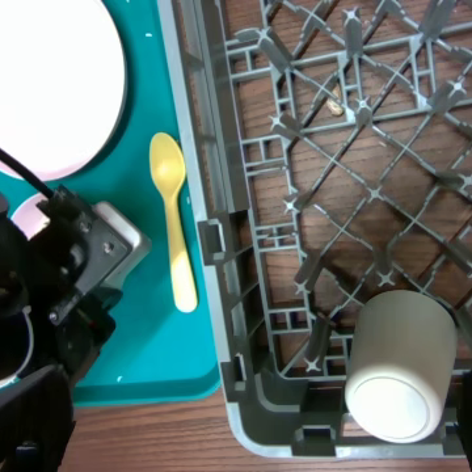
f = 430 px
Q: Would the white cup be on the right or left hand side of a person facing the camera head-on?
A: left
Q: Would the horizontal pixel coordinate of the centre be larger than that of the white cup?
A: no
